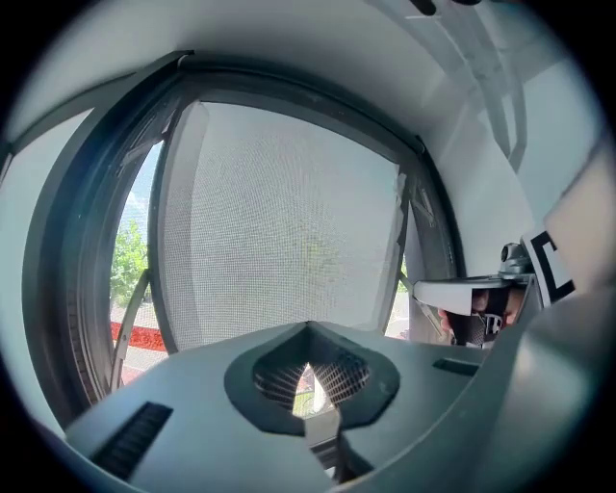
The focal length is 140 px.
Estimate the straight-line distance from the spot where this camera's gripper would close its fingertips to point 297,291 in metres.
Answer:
0.319

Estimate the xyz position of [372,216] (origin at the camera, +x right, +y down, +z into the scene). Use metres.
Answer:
(0.235, -0.107, 0.500)

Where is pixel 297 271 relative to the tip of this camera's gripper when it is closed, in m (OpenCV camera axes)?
(-0.038, 0.020, 0.300)

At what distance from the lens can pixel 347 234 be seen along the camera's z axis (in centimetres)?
46.5

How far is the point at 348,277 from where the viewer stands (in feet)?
1.585

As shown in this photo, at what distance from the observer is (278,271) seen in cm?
39.0

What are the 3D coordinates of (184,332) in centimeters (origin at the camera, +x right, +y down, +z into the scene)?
(-34.9, 24.6, 29.9)

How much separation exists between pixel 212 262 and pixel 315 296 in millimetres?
308

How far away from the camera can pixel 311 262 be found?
42.4cm

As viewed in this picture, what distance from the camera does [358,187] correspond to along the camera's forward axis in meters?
0.468

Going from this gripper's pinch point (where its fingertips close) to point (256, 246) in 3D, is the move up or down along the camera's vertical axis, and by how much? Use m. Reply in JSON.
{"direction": "up", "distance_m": 0.052}

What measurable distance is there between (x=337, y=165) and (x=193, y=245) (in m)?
0.473

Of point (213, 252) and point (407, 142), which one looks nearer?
point (213, 252)

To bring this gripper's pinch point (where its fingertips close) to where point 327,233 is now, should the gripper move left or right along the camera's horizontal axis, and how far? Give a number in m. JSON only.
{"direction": "right", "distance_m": 0.050}

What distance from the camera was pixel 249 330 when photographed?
0.372m

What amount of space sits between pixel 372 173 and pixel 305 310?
0.536m

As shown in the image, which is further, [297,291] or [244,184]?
[297,291]

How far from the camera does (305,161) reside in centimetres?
39.1

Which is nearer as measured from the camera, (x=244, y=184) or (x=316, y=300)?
(x=244, y=184)

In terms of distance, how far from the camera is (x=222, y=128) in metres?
0.295

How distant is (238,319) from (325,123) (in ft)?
2.108

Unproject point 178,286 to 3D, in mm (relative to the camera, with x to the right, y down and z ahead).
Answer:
(-333, 105, 293)

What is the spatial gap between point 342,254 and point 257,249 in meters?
0.261

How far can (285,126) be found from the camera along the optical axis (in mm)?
359

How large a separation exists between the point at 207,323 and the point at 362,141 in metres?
0.763
